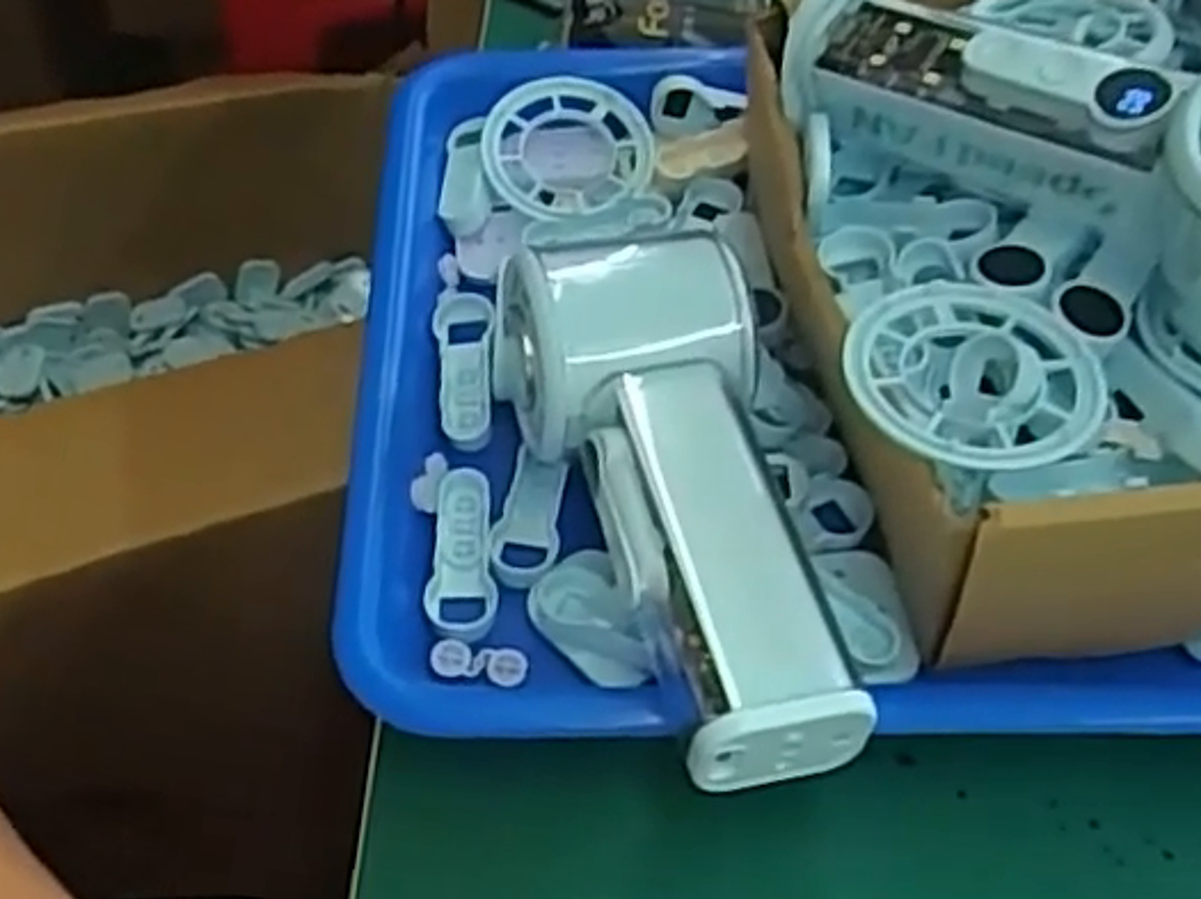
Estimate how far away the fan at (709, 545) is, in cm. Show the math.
Opposite edges: (589, 245), (755, 788)
Real size ≈ 14.3 cm
Size in the image = √((755 − 589)² + (788 − 245)²) = 568 px
Focal length ≈ 1280 px
Distance from the camera = focal length × real size ÷ size in the image = 1280 × 14.3 ÷ 568 = 32.2 cm
